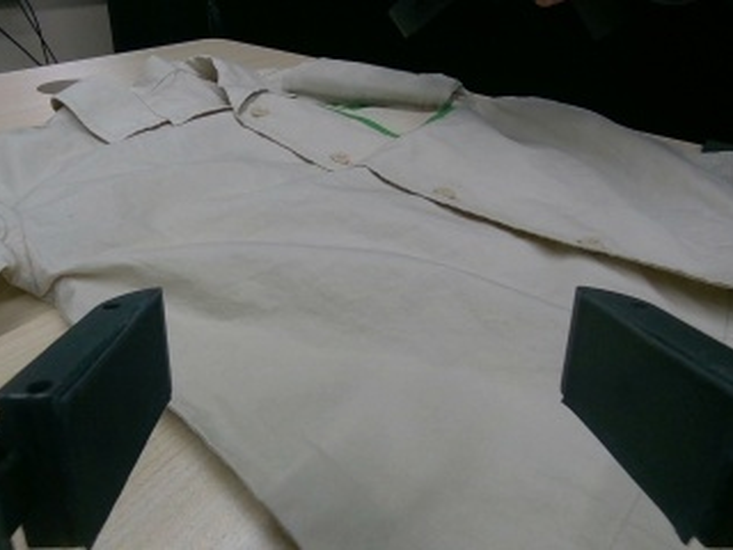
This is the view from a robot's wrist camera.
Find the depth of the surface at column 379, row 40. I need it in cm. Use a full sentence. Looking through the camera, the surface at column 379, row 40 is about 108.3 cm away.
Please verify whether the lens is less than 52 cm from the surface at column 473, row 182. Yep
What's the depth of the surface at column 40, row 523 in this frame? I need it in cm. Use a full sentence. Looking through the camera, the surface at column 40, row 523 is about 6.2 cm away.
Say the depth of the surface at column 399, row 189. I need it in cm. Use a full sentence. Along the camera's viewing axis, the surface at column 399, row 189 is 30.1 cm out.
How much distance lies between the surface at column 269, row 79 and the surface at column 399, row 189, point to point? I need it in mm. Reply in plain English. Straight-line distance, the surface at column 269, row 79 to the surface at column 399, row 189: 246 mm.
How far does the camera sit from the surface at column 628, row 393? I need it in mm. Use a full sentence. The camera is separated from the surface at column 628, row 393 by 87 mm.
